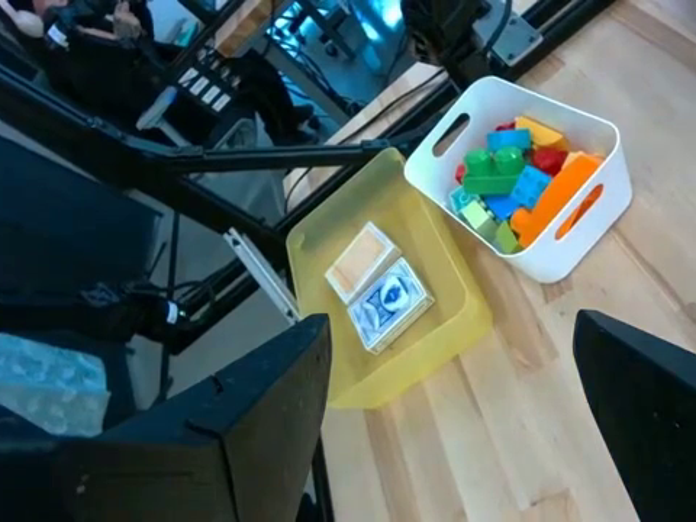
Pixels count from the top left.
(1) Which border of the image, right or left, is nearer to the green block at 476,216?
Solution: right
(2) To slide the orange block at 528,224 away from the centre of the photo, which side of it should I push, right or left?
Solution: left
